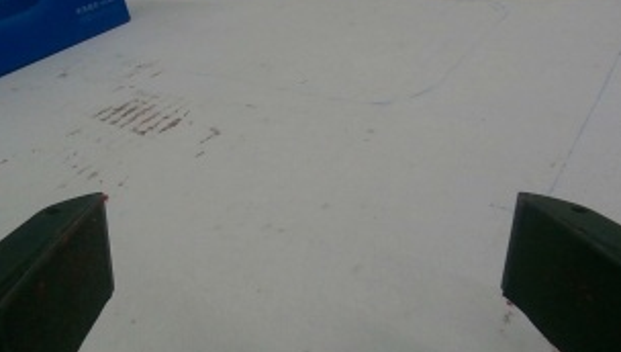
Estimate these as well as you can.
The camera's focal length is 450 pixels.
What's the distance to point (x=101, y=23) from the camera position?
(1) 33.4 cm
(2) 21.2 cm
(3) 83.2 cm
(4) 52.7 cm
4
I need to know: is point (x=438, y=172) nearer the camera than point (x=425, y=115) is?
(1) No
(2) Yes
2
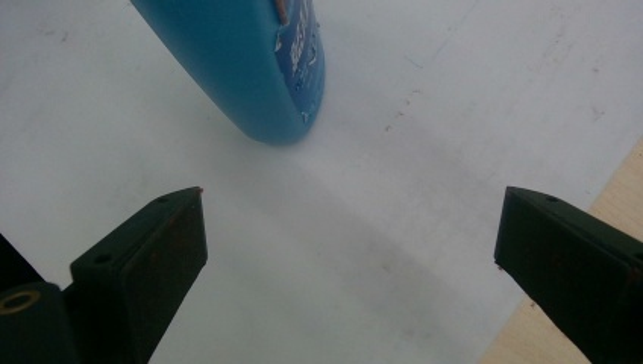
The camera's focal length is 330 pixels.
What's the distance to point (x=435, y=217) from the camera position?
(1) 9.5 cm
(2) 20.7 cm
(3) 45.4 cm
2
